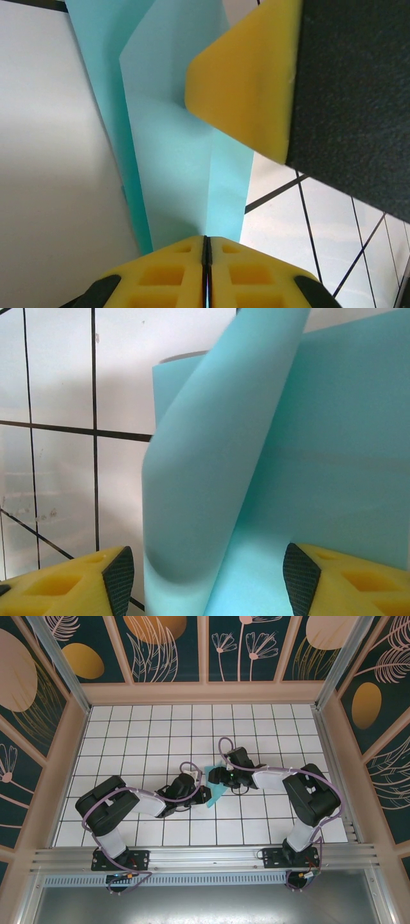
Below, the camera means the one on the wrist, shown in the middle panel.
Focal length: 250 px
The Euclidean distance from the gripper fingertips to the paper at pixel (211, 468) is four centimetres.
